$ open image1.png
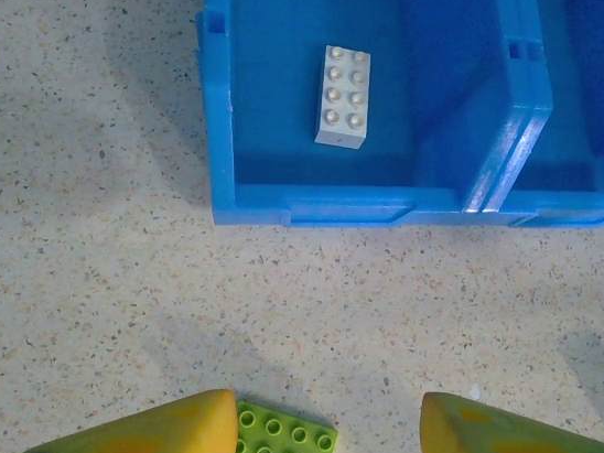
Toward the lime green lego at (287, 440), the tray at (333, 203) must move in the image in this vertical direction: down.
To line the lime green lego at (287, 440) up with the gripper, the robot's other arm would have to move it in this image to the right.
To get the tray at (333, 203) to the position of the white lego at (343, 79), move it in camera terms 1 cm to the right, 9 cm up and 5 cm forward.
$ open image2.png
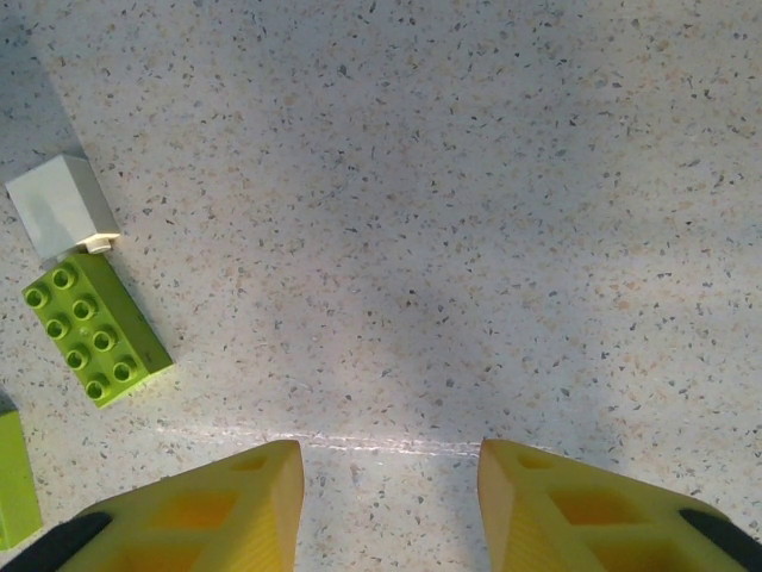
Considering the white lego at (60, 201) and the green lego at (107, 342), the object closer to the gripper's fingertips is the green lego.
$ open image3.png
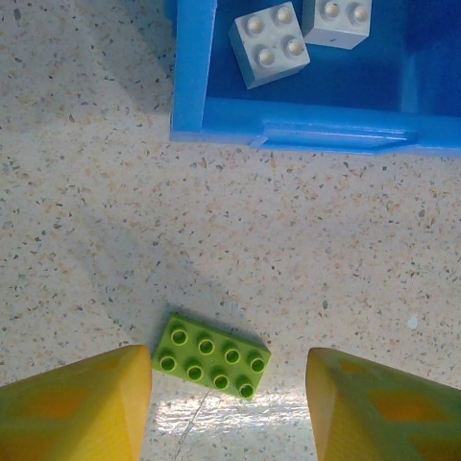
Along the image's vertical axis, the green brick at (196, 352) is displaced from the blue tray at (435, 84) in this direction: down.
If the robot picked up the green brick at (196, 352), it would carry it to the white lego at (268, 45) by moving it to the right in the frame.
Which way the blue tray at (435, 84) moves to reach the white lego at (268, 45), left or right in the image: left.
